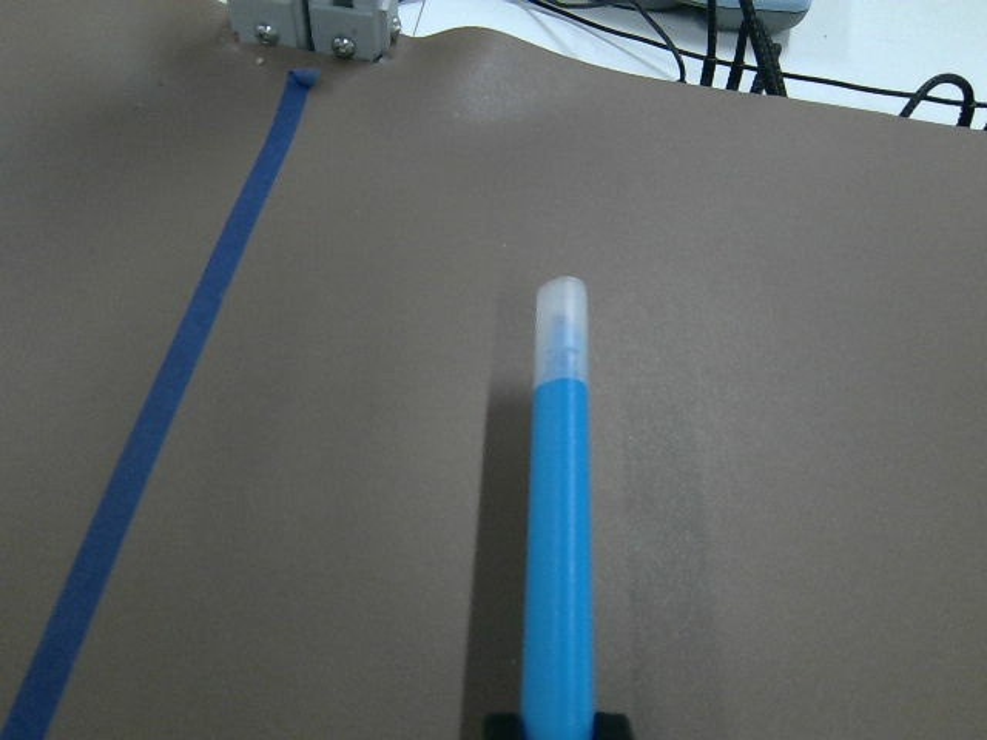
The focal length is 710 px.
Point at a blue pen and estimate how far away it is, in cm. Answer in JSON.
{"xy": [557, 682], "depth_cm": 14.7}
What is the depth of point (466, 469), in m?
0.21
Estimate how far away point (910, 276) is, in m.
0.28
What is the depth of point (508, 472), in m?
0.21
